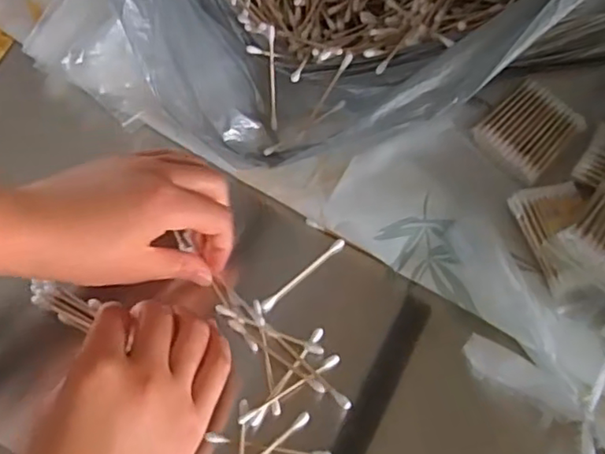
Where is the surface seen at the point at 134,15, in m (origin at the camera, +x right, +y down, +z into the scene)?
(-0.109, -0.137, 0.393)

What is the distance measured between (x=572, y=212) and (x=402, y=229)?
0.112 meters

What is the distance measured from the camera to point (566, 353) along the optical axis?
14.35 inches

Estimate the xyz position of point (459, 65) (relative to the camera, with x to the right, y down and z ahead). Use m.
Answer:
(0.099, -0.101, 0.381)

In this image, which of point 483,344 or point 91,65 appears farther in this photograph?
point 91,65

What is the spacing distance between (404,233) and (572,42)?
0.647 feet

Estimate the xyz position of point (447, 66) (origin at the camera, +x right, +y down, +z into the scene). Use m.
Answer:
(0.091, -0.101, 0.383)

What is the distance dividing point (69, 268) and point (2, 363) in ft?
0.501

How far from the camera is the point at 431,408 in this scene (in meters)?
0.396

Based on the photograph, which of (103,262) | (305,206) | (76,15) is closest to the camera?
(103,262)

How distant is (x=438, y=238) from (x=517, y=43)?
128mm

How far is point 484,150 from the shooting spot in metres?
0.436

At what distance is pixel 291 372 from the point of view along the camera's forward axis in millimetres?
363

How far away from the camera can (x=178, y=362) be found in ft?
1.035

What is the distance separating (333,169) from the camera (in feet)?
1.390

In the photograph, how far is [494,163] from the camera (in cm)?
43.1

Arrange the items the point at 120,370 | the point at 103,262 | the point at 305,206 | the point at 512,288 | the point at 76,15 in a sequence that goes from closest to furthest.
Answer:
the point at 120,370
the point at 103,262
the point at 512,288
the point at 305,206
the point at 76,15

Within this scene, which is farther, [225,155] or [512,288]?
[225,155]

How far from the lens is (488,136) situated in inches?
17.21

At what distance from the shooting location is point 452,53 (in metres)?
0.383

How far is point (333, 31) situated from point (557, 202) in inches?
7.83

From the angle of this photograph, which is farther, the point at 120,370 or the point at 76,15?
the point at 76,15

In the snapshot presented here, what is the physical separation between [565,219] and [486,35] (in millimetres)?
129
